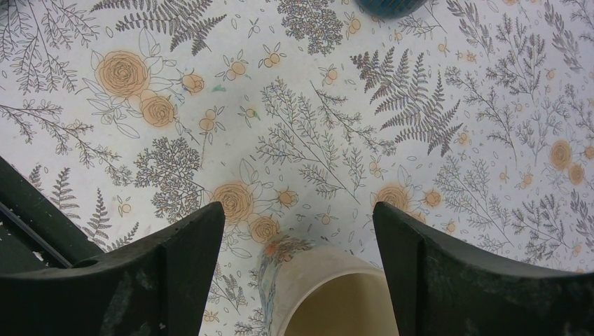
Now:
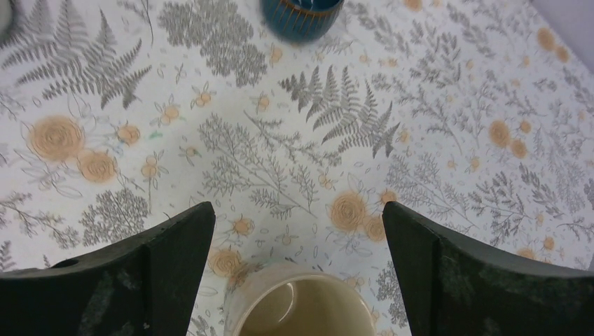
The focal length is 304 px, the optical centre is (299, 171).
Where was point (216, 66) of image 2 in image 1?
[291, 26]
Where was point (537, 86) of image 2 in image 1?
out of view
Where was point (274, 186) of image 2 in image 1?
[325, 164]
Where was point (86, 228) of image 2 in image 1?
[139, 170]
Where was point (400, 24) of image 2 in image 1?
[489, 16]
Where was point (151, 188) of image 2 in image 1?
[206, 142]
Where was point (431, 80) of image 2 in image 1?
[505, 84]
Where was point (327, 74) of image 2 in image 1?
[401, 57]
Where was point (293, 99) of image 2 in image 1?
[362, 77]
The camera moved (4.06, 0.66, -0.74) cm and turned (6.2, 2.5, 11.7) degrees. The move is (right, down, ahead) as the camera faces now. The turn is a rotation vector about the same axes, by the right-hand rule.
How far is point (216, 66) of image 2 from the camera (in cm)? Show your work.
In image 1: (291, 26)
Lens distortion: small
Without the rotation = (291, 26) rotated by (-6.2, -2.5, -11.7) degrees = (254, 70)
Disparity in x = 254 - 216 = 38 px
Pixels from centre = 254 - 299 = -45 px
Depth = (focal length * move right - pixels from centre * move ahead) / disparity = (304 * 4.06 - (-45) * (-0.74)) / 38 = (1234.24 - 33.3) / 38 = 1200.94 / 38 = 31.6 cm
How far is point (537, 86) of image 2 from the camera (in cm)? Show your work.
In image 1: out of view, so can't triangulate
Depth by eye ~ 46.5 cm
